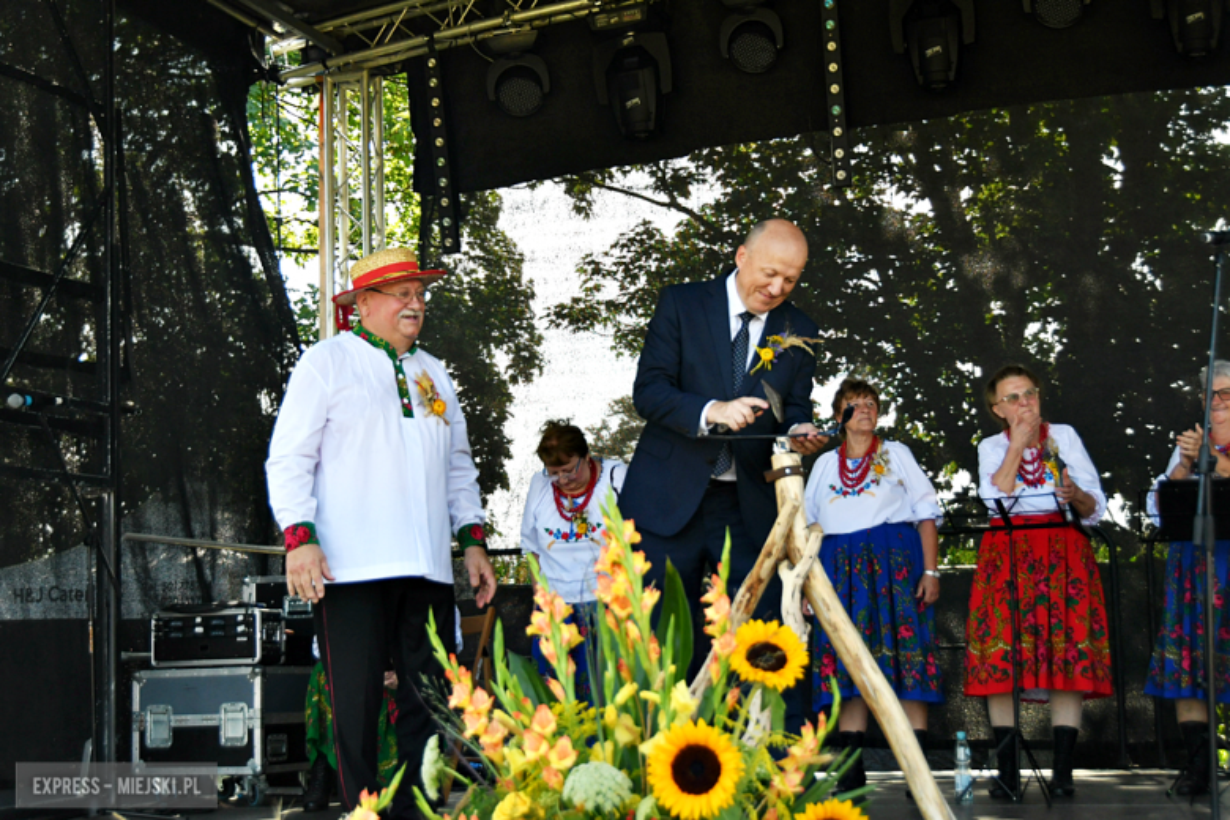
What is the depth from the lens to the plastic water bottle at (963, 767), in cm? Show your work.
Edge pixels: (960, 730), (964, 804)
Real span across the line of sight ≈ 26.7 cm
Span in pixels = √((964 − 960)² + (804 − 730)²) = 74 px
Focal length ≈ 1220 px
Distance = focal length × real span / span in pixels = 1220 × 26.7 / 74 = 440.2 cm
